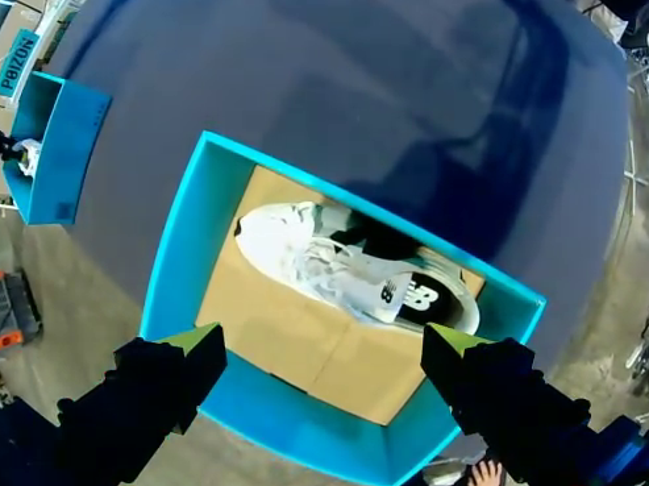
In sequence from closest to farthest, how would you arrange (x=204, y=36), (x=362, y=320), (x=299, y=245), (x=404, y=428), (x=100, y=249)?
(x=362, y=320) < (x=299, y=245) < (x=404, y=428) < (x=204, y=36) < (x=100, y=249)

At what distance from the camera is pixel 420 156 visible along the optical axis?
0.339 meters

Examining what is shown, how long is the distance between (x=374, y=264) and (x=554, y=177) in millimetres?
329

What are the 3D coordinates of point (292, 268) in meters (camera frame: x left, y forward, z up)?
(0.033, 0.286, -0.026)

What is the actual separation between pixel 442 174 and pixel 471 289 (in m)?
0.161

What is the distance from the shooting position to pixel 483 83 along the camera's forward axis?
0.312 m

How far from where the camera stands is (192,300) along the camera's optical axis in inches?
14.39

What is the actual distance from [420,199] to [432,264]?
10.2 centimetres

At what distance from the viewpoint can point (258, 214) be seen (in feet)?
1.033

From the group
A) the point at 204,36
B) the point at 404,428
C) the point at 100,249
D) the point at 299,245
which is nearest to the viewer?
the point at 299,245

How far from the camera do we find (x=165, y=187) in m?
0.399

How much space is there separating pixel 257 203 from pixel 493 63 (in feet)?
1.382

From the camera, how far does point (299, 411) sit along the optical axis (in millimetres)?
345

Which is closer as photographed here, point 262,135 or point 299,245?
point 299,245

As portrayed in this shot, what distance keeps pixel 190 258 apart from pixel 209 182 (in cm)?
9.9

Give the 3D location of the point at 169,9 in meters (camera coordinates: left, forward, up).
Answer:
(0.343, 0.370, 0.498)

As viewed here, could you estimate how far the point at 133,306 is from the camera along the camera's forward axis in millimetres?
437

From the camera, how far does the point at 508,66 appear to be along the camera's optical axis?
11.81 inches

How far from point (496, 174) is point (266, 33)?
16.39 inches

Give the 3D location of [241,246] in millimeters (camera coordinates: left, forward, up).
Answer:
(99, 322, -6)

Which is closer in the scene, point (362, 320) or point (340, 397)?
point (362, 320)

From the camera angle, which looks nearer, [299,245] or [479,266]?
[479,266]

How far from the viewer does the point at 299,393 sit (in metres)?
0.385
